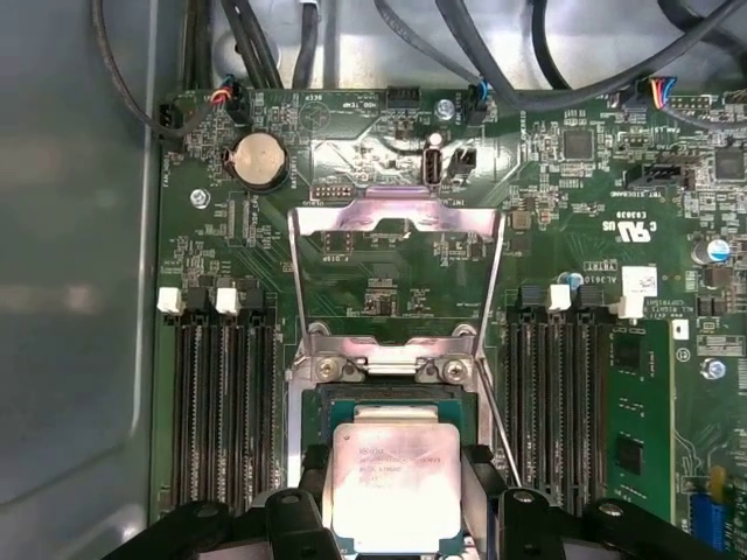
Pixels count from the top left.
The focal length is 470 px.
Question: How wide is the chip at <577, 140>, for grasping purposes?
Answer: 1.2 centimeters

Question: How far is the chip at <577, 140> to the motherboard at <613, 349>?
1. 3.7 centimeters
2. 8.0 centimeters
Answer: 2.

